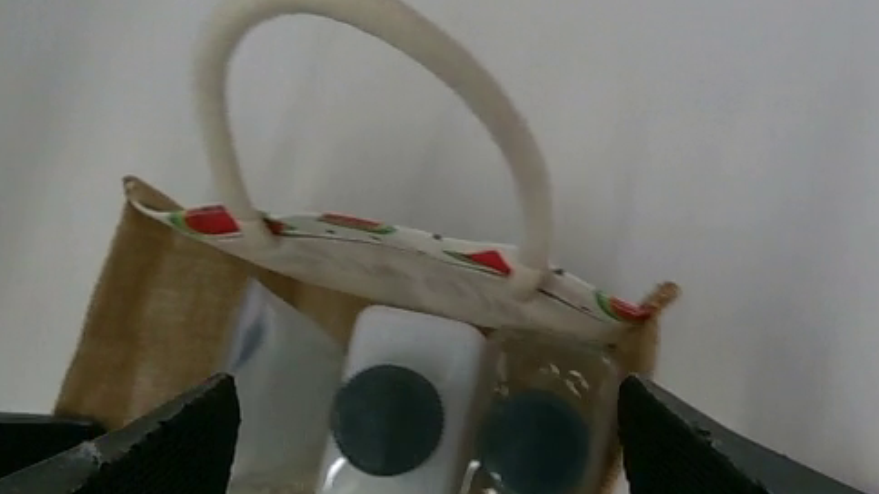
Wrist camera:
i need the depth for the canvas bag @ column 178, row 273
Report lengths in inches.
About 12in
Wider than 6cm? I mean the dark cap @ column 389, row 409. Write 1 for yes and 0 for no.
0
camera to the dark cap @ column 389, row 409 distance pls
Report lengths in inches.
About 9in
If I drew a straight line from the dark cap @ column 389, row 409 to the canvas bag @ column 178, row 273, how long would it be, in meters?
About 0.14m
